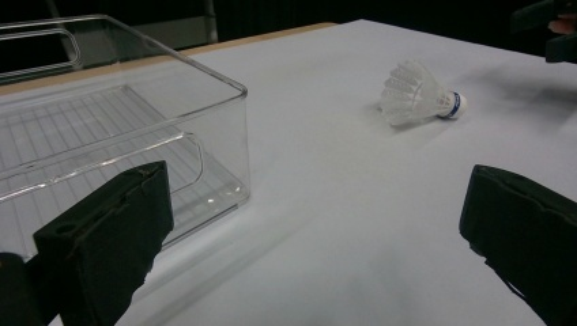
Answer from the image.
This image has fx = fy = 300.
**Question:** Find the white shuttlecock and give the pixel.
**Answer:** x=417, y=93

